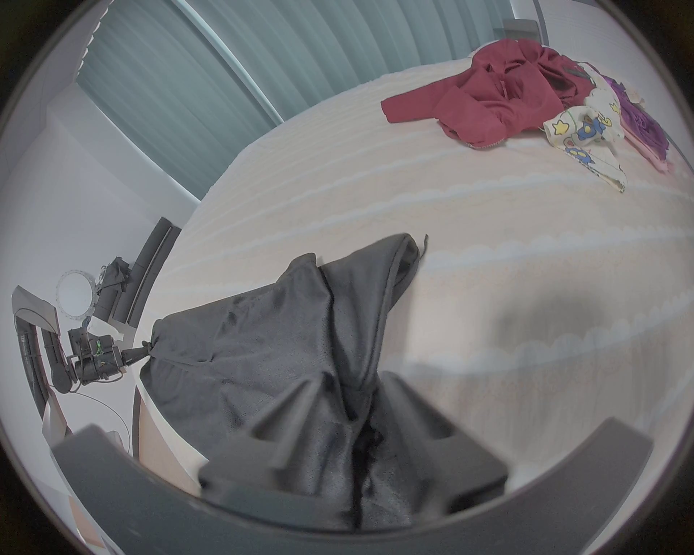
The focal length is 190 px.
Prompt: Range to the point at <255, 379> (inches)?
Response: 6.5in.

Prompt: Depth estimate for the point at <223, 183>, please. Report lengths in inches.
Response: 30.0in.

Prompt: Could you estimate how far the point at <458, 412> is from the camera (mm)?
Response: 89mm.

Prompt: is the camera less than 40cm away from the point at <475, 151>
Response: Yes.

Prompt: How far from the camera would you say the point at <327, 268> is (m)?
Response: 0.183m.

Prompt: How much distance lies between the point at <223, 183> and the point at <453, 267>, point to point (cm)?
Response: 104.0cm.

